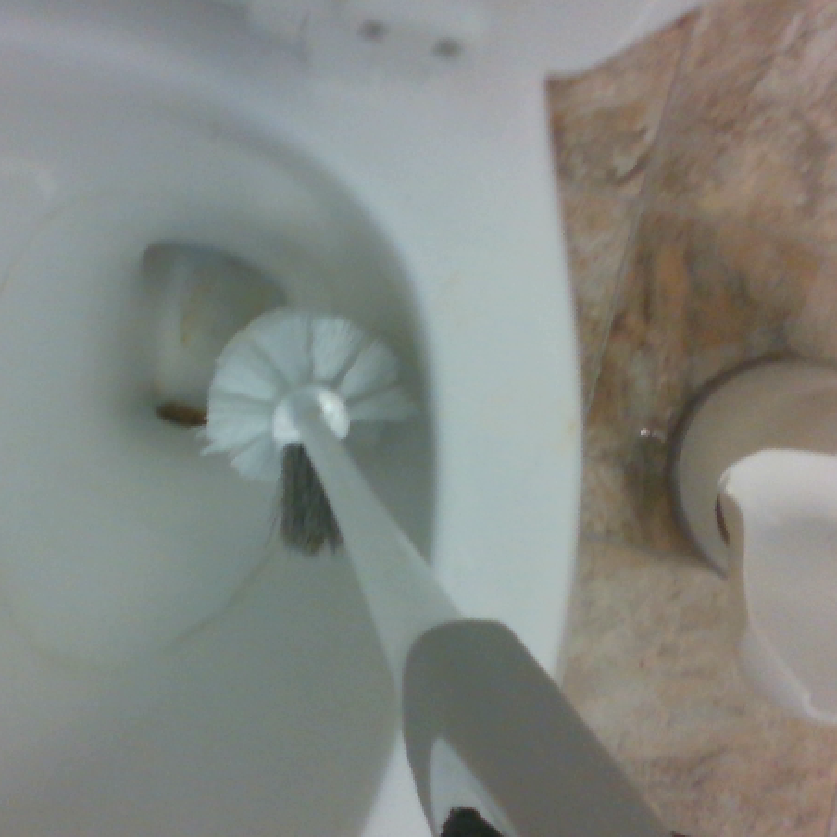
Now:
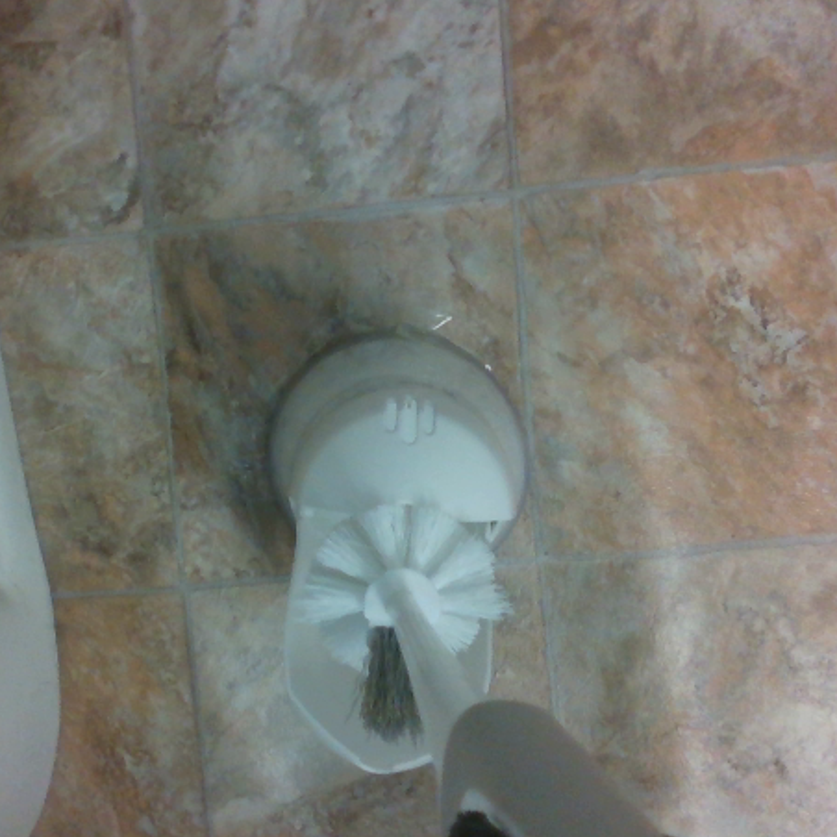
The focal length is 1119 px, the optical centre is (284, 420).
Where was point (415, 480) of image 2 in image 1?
out of view
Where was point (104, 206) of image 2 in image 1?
[612, 167]
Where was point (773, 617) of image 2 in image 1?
out of view
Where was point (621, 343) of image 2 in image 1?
out of view
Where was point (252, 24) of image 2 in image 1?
[798, 58]
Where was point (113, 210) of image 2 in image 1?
[618, 173]
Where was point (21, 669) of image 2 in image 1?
hidden
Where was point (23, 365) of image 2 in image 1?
hidden
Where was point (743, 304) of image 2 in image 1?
out of view
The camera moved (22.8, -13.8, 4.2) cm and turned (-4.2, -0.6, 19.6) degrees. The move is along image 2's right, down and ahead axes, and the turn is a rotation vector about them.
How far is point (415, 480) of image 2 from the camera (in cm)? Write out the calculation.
In image 1: out of view, so can't triangulate
Depth ≈ 42.6 cm
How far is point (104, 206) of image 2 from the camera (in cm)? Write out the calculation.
In image 1: (612, 167)
Lens distortion: small
Corrected for the turn = (612, 167) rotated by (4.2, 0.6, -19.6) degrees = (511, -21)
Shift in x = 511 - 104 = 407 px
Pixels from centre = 511 - 284 = 227 px
Depth = (focal length * move right - pixels from centre * move ahead) / shift = (1119 * 22.8 - 227 * 4.2) / 407 = (25513.2 - 953.4) / 407 = 24559.8 / 407 = 60.3 cm
